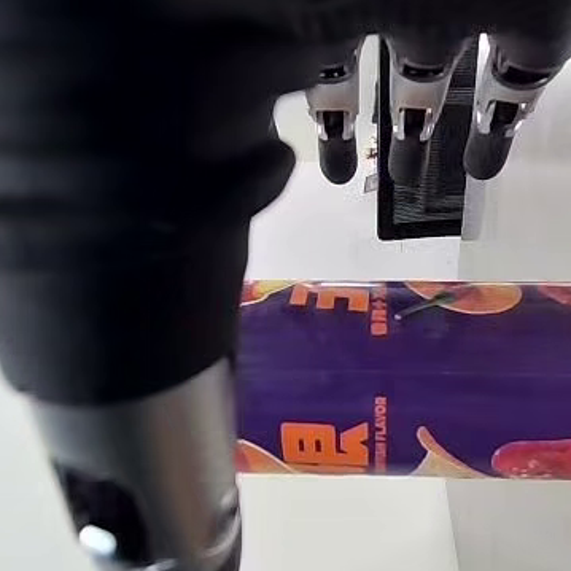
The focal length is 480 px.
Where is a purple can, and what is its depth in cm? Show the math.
Position in the image: (401, 379)
Edges: (509, 476), (510, 284)
Apparent size = √((510 - 509)² + (476 - 284)²) = 192 px
Actual size ≈ 5.7 cm
Distance from the camera = focal length × actual size / apparent size = 480 × 5.7 / 192 = 14.2 cm
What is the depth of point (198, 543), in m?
0.079
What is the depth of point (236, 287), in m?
0.067
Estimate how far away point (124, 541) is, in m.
0.075
